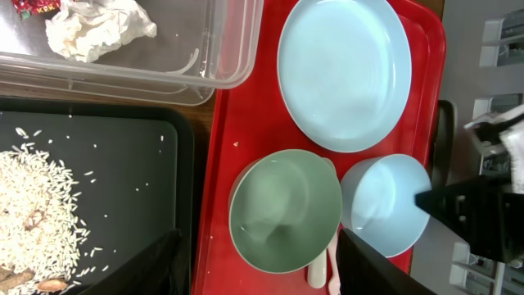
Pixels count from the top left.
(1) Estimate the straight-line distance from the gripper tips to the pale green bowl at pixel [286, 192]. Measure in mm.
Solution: 204 mm
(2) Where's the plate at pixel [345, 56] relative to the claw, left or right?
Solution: Right
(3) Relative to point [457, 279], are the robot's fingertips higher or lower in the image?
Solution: Higher
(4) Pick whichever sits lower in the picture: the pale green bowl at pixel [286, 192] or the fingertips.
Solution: The fingertips
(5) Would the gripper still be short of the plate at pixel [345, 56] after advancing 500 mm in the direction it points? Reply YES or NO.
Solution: NO
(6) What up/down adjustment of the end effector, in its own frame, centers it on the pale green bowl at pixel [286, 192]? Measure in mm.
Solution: 102 mm down
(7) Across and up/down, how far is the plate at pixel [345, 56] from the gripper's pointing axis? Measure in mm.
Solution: 97 mm right, 33 mm up
